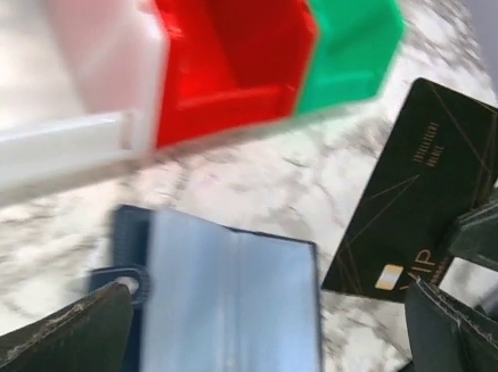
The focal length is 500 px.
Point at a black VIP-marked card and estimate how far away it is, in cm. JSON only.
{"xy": [455, 137], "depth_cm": 17.4}
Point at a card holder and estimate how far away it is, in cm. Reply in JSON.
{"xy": [223, 333], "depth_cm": 29.6}
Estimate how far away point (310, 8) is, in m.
0.316
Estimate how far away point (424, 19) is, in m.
0.615
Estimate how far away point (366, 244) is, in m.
0.188
